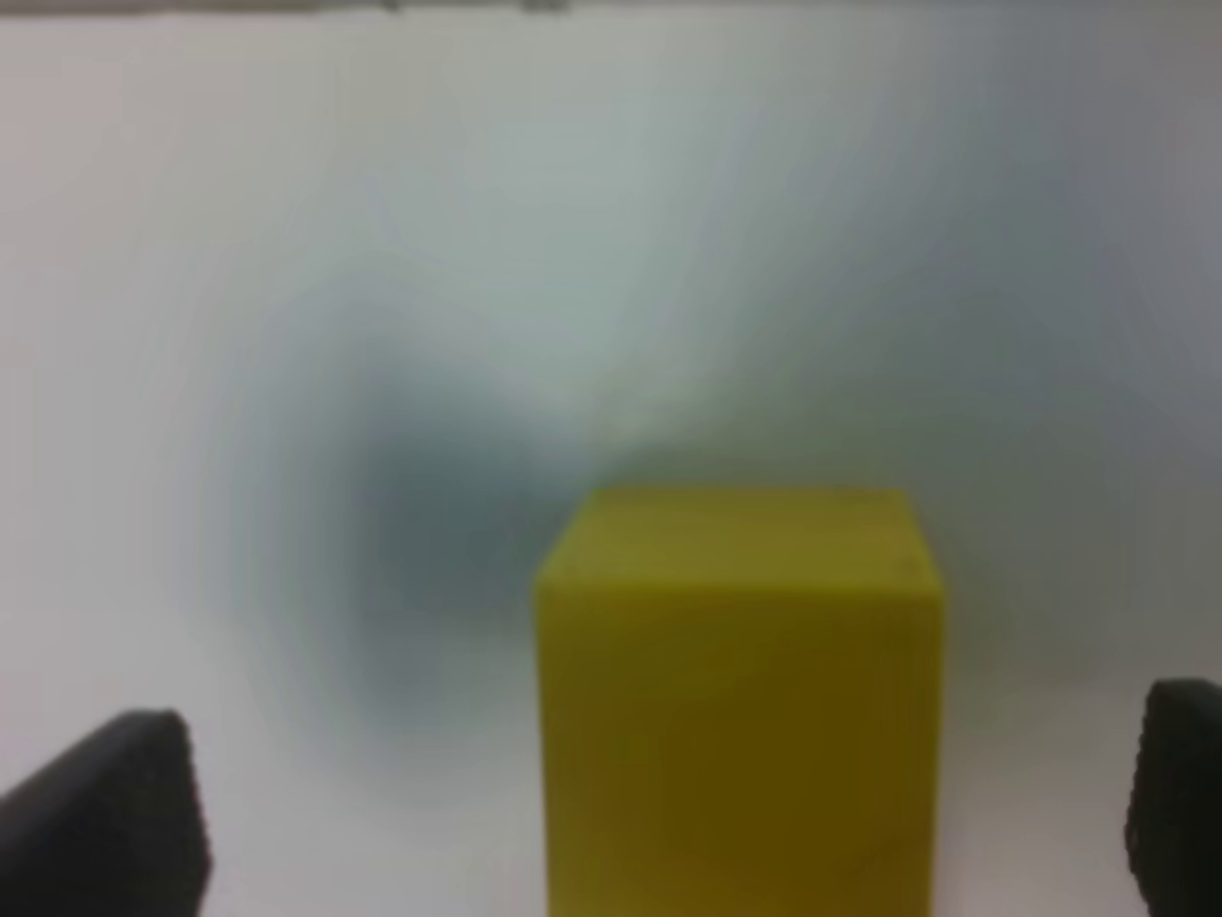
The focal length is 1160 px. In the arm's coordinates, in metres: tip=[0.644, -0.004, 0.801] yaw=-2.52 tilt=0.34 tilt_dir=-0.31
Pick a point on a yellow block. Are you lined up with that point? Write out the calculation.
Yellow block: pixel (739, 640)
Where the gripper would land: (639, 749)
Error right in the picture ≈ 0.010 m
Error up in the picture ≈ 0.015 m
Picture right, in the arm's axes = (cos(yaw), sin(yaw)) = (cos(-2.52), sin(-2.52)) = (-0.813, -0.582)
Picture up, in the arm's axes = (-sin(yaw), cos(yaw)) = (0.582, -0.813)
Move = error right · picture right + error up · picture up = 0.010 · (-0.813, -0.582) + 0.015 · (0.582, -0.813) = (0.001, -0.018) m
New position = tip + move = (0.644, -0.004) + (0.001, -0.018) = (0.645, -0.022) m
Distance to move = √(0.001² + (-0.018)²) = 0.018 m
Lined up (within 0.02 m)? 0.018 < 0.02, so yes
